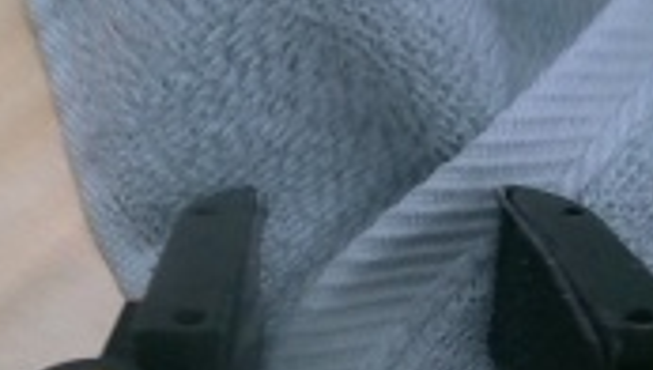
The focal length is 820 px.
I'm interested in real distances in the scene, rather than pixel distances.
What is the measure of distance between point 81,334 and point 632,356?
74mm

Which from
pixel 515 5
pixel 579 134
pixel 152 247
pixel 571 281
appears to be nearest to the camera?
pixel 571 281

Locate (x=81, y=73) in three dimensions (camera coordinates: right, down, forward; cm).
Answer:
(-3.7, -1.7, 12.4)

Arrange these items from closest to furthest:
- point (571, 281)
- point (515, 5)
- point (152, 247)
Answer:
point (571, 281) < point (152, 247) < point (515, 5)

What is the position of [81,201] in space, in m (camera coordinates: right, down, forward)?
(-0.034, 0.002, 0.113)

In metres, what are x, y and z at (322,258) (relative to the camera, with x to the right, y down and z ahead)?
(-0.001, 0.010, 0.111)

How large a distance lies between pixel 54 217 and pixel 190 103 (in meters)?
0.03

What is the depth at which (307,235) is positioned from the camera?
0.11m

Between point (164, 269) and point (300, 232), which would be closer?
point (164, 269)

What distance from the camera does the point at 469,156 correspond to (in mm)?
111

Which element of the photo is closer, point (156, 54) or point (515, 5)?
point (156, 54)

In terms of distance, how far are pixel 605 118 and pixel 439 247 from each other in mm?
45

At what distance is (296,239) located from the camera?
0.365 ft

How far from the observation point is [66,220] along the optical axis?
118mm

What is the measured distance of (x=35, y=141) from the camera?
12.6cm

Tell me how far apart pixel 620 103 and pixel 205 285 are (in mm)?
86

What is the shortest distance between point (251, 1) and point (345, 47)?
0.047ft

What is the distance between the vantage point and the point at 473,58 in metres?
0.12

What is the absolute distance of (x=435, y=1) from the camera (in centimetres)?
11.8

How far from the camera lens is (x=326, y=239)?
0.371 ft

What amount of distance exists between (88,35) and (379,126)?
4.7 centimetres

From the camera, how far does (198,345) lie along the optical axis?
7.2cm
